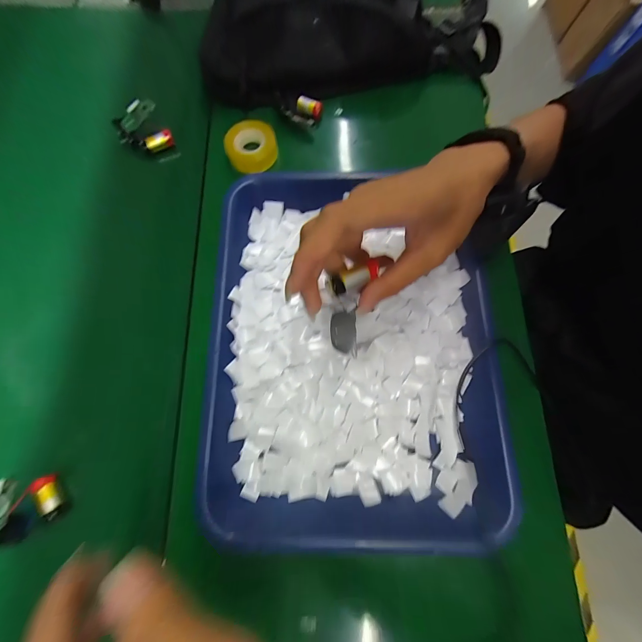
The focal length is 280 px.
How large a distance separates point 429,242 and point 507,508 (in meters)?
0.214

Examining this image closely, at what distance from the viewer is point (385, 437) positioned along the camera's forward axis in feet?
0.831

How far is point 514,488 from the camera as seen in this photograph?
224 mm

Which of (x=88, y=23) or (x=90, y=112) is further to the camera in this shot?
(x=90, y=112)

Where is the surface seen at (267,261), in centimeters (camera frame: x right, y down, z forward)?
(-5.5, -6.0, 28.4)

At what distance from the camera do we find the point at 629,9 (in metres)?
1.201

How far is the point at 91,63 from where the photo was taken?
1.429ft

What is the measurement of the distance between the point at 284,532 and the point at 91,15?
69.7cm

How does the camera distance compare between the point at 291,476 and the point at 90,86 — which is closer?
the point at 291,476

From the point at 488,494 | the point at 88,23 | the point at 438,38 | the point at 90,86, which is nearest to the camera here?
the point at 488,494

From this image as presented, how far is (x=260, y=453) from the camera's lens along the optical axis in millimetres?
253

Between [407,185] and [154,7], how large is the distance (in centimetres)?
53.2

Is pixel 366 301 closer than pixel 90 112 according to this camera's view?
Yes

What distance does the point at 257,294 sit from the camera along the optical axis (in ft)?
0.873

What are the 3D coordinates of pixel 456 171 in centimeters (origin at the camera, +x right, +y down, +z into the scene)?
(8.4, -9.3, 17.4)

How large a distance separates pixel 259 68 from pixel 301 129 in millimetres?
89

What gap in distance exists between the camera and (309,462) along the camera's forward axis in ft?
0.817

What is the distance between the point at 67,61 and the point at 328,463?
26.54 inches

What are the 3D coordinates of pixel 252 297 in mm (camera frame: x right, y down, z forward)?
(-64, -23, 265)

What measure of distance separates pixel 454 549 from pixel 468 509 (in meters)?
0.034

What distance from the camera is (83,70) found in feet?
1.433

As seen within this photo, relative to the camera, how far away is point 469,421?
0.824 feet

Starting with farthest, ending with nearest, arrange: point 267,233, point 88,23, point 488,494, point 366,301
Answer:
point 88,23, point 267,233, point 488,494, point 366,301
